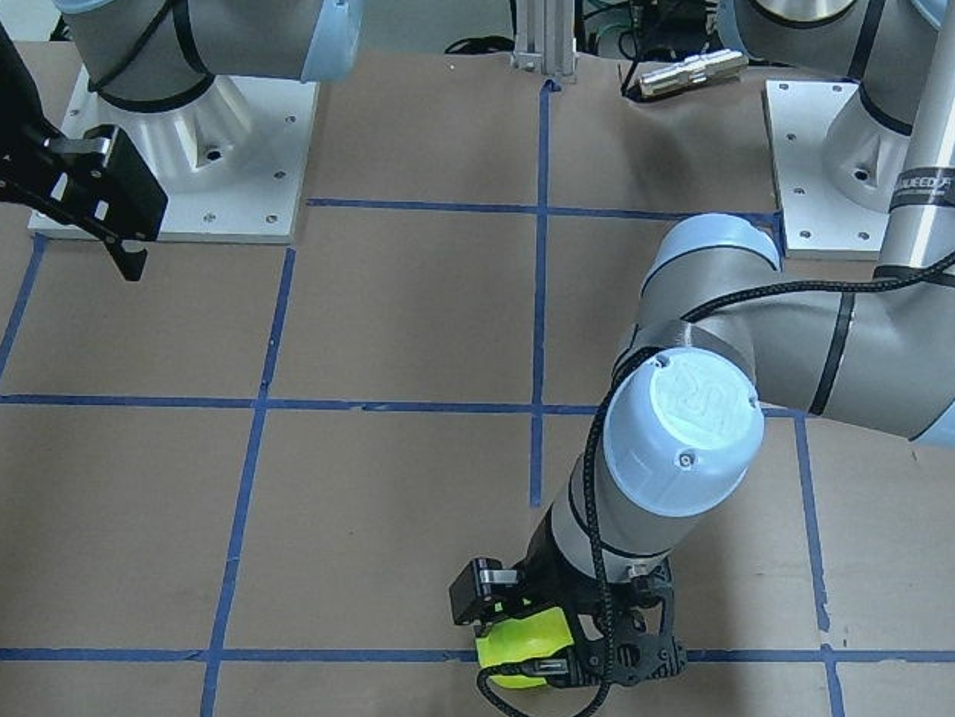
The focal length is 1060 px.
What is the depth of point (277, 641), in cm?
85.1
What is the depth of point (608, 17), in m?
2.276
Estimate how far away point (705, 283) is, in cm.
59.1
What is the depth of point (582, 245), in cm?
107.6
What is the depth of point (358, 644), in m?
0.851
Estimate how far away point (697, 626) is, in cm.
87.1
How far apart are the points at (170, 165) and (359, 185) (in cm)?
18.1
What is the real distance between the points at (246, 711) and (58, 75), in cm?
76.7
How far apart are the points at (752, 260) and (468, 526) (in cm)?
39.7
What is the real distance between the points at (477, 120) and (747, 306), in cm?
68.3
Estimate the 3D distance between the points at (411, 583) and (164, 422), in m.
0.280
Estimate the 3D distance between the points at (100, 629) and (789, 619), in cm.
55.4
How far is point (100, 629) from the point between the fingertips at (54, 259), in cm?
34.8
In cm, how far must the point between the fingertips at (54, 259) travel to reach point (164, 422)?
35.3
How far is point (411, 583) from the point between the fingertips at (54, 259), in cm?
37.0
